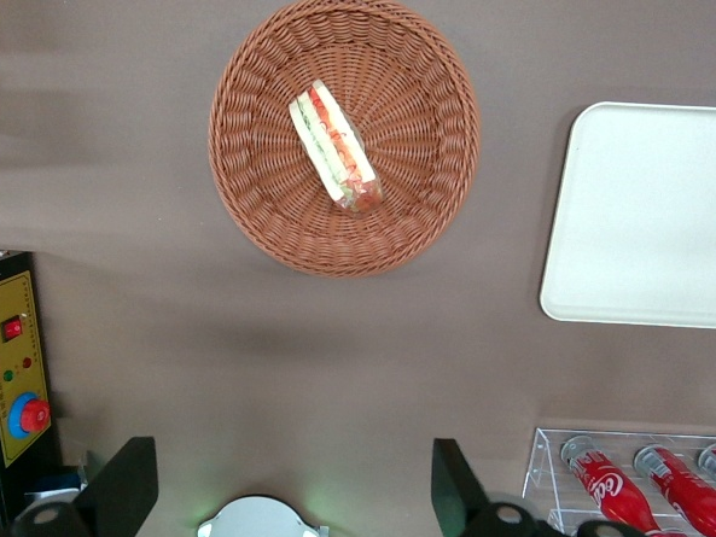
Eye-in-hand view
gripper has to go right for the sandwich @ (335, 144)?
yes
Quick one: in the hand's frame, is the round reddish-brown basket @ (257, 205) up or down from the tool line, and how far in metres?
up 0.092
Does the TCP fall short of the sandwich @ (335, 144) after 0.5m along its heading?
no
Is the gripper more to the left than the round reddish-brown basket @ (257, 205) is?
no
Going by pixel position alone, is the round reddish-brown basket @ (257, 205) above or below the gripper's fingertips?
above
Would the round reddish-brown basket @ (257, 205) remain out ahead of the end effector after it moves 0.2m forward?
yes
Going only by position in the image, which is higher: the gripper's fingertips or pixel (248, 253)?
pixel (248, 253)
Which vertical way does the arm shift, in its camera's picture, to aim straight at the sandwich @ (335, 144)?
up
